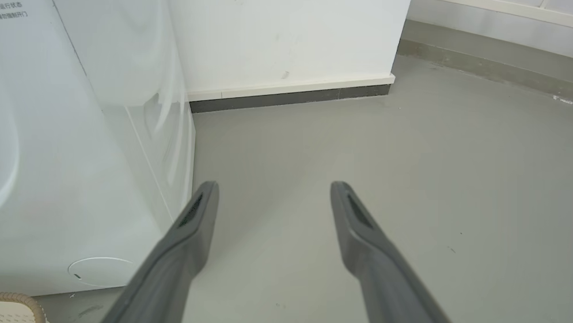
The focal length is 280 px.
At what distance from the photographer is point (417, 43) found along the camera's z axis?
1.271 meters

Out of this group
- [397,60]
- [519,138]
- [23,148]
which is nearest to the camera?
[23,148]

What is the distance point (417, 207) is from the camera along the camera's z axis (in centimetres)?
67.7

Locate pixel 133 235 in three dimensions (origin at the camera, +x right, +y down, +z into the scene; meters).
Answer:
(-0.219, 0.105, 0.388)

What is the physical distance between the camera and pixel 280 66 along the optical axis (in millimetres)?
894

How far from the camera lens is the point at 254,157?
79.3 centimetres

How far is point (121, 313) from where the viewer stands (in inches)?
2.35

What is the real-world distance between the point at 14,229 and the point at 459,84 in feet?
4.348

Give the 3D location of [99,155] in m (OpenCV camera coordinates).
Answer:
(-0.196, -0.007, 0.286)

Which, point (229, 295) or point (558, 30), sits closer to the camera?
point (229, 295)

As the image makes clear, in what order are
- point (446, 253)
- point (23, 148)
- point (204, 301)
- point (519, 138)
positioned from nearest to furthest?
point (23, 148), point (204, 301), point (446, 253), point (519, 138)

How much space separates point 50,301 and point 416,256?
2.322 feet

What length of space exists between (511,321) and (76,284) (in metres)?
0.756

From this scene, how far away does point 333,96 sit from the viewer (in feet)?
3.274

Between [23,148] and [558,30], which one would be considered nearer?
[23,148]

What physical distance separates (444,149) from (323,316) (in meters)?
0.599

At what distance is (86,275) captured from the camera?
17.18 inches

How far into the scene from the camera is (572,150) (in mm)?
840

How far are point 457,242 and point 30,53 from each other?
73.8 centimetres

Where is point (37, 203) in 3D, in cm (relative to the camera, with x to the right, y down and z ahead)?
(-29.5, 5.0, 31.2)

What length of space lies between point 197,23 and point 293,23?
26.7cm

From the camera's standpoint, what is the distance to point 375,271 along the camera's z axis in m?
0.079

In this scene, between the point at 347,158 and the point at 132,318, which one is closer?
the point at 132,318
